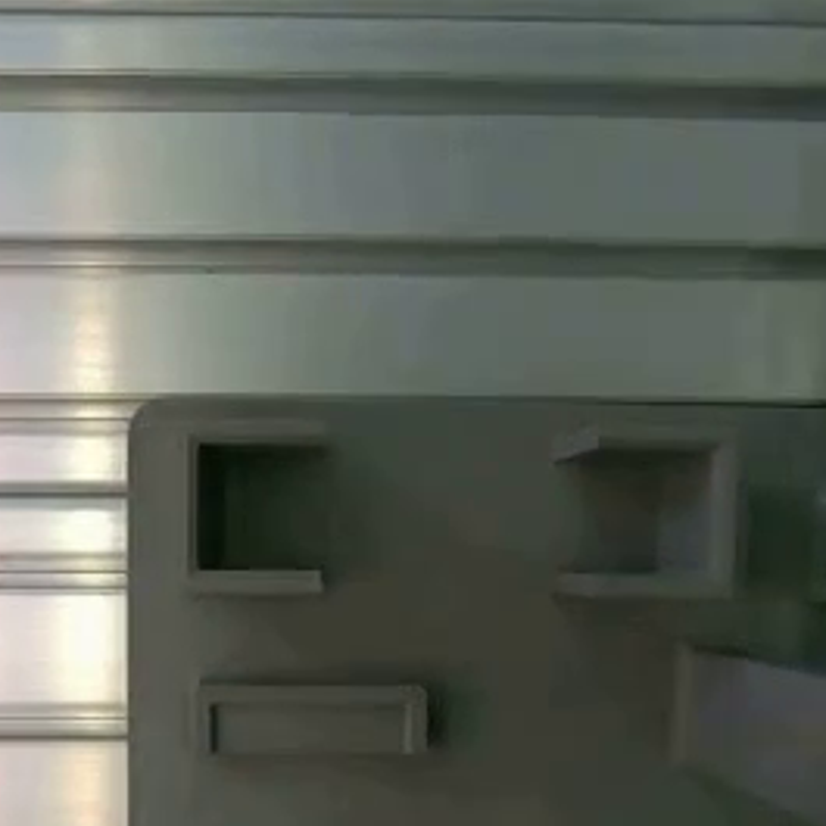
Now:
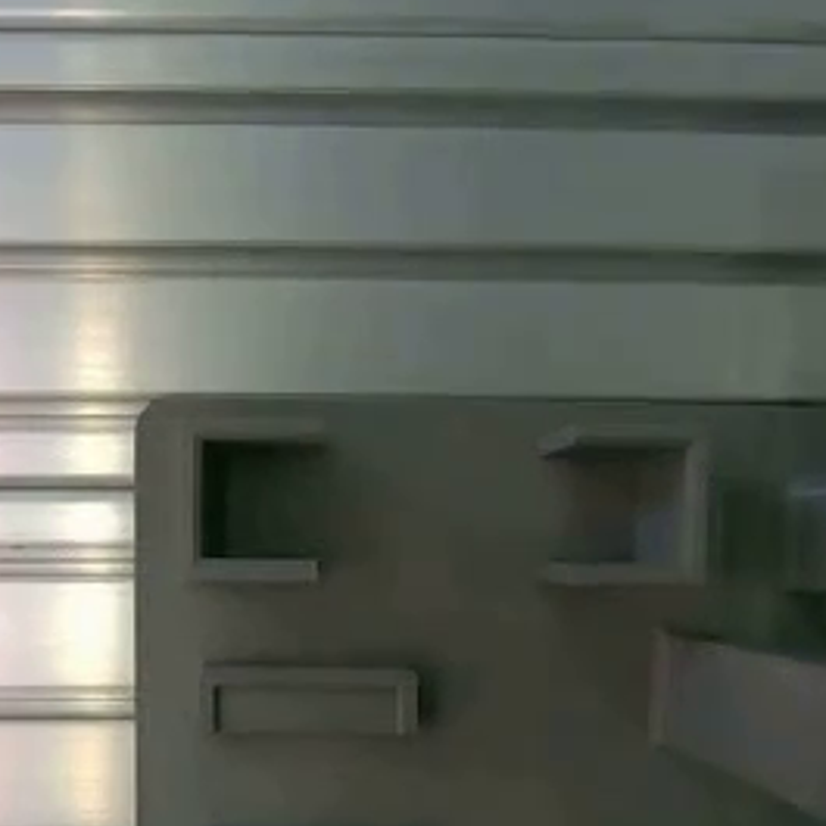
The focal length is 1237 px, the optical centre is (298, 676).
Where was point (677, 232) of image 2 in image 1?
[700, 225]
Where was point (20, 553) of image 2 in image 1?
[7, 563]
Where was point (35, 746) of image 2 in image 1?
[24, 768]
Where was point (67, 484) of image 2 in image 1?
[58, 491]
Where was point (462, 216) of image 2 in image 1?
[473, 208]
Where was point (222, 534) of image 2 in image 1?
[220, 543]
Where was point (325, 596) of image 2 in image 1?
[329, 609]
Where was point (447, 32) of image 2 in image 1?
[457, 14]
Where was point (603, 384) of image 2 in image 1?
[621, 386]
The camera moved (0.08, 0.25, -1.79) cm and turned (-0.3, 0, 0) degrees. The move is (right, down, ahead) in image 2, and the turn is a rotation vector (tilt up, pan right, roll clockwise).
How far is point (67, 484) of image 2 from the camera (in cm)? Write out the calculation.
Match in image 1: (58, 491)
Lens distortion: small
Without the rotation = (58, 491) rotated by (0.3, 0, 0) degrees = (58, 484)
Parallax in x = 58 - 67 = -9 px, too small to triangulate
Estimated depth ≈ 33.5 cm
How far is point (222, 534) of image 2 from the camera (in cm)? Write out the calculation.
Match in image 1: (220, 543)
Lens distortion: small
Without the rotation = (220, 543) rotated by (0.3, 0, 0) degrees = (220, 536)
Parallax in x = 220 - 222 = -2 px, too small to triangulate
Estimated depth ≈ 32.2 cm
